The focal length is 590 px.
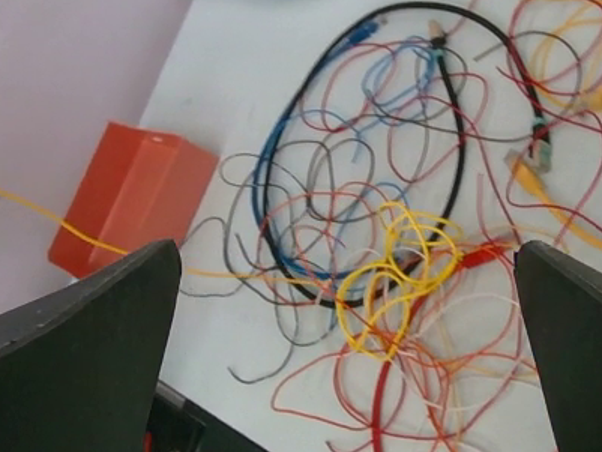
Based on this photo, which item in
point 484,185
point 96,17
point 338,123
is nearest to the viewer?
point 484,185

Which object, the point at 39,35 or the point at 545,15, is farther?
the point at 39,35

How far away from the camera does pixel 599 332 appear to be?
9.8cm

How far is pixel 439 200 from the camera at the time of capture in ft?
1.574

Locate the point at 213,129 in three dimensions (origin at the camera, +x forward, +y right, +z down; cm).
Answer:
(72.8, -10.6, -11.9)

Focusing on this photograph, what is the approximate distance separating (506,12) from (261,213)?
1.008ft

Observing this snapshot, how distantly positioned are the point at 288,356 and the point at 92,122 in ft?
1.672

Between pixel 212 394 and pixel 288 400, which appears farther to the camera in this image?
pixel 212 394

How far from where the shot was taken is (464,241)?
0.452m

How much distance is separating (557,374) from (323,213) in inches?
17.57

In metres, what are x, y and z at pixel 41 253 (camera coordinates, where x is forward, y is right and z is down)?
(0.850, -0.360, 0.036)

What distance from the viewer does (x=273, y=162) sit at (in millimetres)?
633

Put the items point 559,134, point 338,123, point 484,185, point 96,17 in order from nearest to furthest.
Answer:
point 559,134 < point 484,185 < point 338,123 < point 96,17

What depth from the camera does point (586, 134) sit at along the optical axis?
1.350ft

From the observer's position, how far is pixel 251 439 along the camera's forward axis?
1.760ft

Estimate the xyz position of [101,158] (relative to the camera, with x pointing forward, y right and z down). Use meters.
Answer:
(0.790, -0.261, -0.090)

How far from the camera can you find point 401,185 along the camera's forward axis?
0.512 m

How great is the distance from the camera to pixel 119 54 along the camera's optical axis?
0.867 meters

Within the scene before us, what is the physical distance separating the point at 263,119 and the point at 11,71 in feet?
1.178

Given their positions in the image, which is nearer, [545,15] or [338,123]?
[545,15]

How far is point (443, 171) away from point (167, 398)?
1.199ft

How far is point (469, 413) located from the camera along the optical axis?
0.410 m

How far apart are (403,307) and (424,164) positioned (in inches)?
4.90
